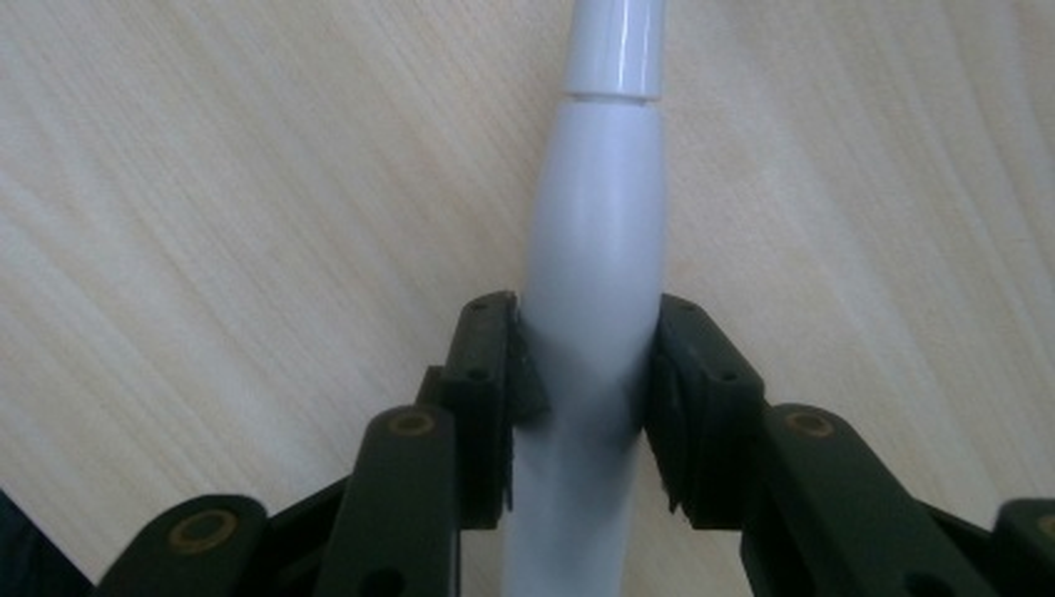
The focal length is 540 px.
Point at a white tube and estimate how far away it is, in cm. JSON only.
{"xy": [598, 230], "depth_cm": 8.0}
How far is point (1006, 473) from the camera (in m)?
0.145
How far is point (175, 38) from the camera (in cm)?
11.6
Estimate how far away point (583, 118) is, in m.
0.079
